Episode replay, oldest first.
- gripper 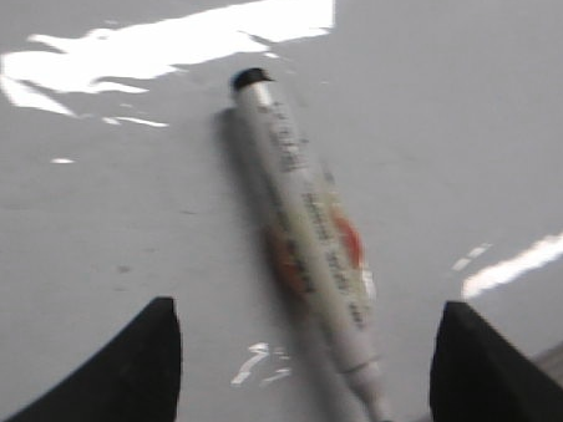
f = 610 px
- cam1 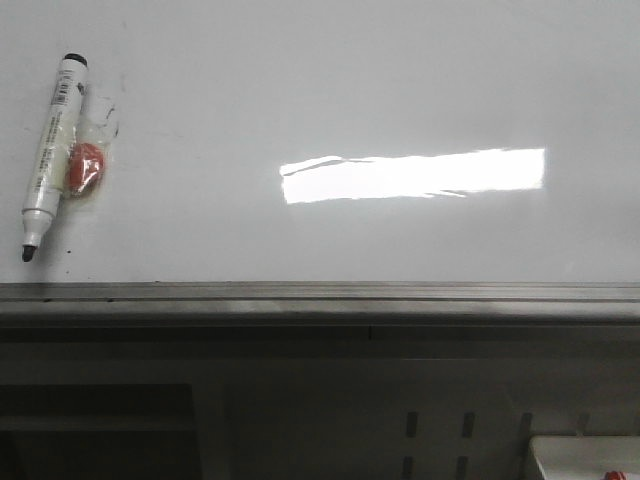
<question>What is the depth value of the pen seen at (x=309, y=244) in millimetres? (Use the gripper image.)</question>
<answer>205</answer>
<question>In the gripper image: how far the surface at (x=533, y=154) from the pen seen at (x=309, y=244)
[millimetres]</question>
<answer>118</answer>
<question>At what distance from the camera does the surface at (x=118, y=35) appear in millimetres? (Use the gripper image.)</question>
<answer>216</answer>
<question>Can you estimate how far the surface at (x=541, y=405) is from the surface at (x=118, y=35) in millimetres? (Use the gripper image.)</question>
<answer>185</answer>
